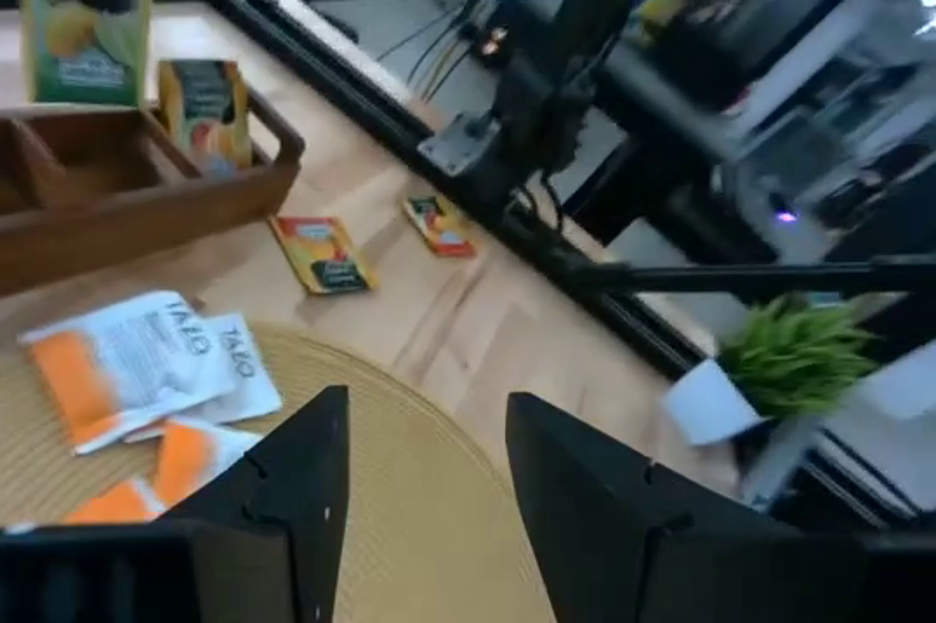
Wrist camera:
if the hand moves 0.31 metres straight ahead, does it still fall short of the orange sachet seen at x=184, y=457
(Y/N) N.
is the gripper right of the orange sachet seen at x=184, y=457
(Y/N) Y.
